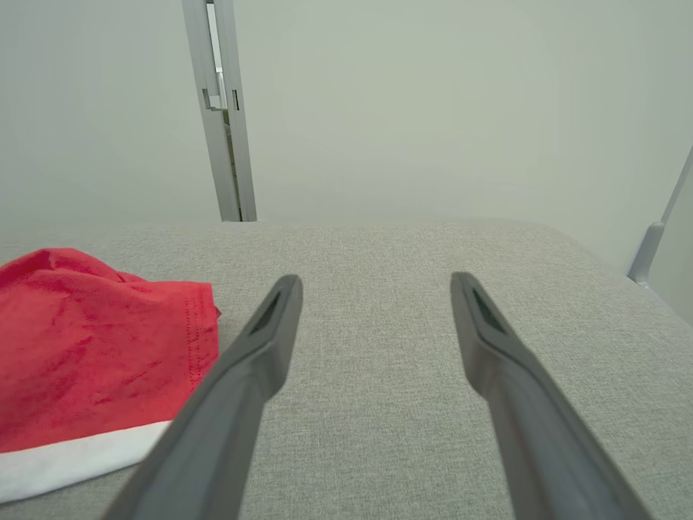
- does the spot at (641, 107) sit further than 150 centimeters away from the lens
- no
- Measure how far the spot at (431, 222) and the spot at (177, 43) are from each other. In cm, please.
- 54.0 centimeters
- Range to the spot at (474, 112), in cm?
- 71.3 centimeters
- Depth-wise, which is further back, the spot at (37, 16) or the spot at (431, 222)?
- the spot at (37, 16)
